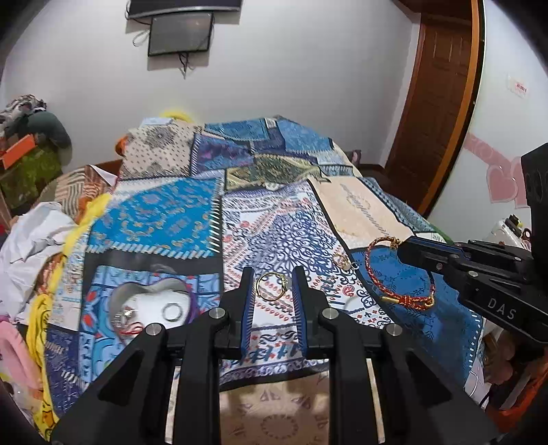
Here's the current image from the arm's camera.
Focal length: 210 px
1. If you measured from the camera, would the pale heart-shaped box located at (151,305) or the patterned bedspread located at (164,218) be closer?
the pale heart-shaped box
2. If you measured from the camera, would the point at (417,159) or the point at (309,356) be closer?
the point at (309,356)
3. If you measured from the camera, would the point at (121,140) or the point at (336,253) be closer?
the point at (336,253)
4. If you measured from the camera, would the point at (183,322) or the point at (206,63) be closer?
the point at (183,322)
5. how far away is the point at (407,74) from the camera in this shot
The point at (407,74) sits about 1.430 meters away.
